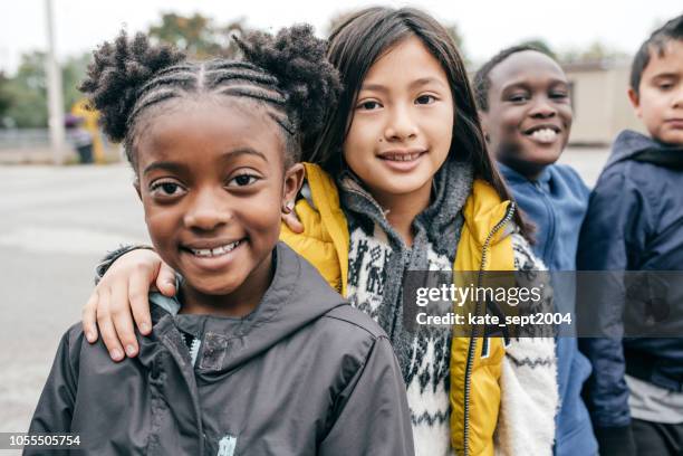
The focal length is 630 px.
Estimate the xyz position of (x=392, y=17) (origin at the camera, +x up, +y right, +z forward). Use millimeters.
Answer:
(565, 136, 1683)

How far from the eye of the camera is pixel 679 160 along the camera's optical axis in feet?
6.87

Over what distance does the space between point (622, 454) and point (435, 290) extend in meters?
0.85

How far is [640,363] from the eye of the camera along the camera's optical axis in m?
2.10

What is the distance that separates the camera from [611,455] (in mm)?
1952

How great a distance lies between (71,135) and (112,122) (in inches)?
892

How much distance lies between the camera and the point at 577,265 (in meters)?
2.16

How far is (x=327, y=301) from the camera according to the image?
137 cm

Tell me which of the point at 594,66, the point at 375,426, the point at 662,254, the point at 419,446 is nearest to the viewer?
the point at 375,426

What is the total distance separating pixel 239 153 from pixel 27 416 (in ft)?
8.36

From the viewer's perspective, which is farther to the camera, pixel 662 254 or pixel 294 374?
pixel 662 254

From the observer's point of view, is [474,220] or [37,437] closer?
[37,437]

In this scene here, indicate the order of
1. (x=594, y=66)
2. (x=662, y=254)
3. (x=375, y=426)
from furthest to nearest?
(x=594, y=66) > (x=662, y=254) > (x=375, y=426)

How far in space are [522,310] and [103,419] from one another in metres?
1.10

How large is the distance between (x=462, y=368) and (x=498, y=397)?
0.14m

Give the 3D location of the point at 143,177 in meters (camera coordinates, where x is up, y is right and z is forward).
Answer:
(0.11, -0.41, 1.31)

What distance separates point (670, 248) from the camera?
6.58 ft

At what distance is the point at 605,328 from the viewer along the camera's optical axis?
2018 millimetres

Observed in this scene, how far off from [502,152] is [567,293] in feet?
1.74

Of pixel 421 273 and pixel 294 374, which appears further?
pixel 421 273

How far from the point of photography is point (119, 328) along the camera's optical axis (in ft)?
4.42

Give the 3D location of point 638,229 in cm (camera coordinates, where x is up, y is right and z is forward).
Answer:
(-1, 97, 204)

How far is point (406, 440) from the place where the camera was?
131 centimetres
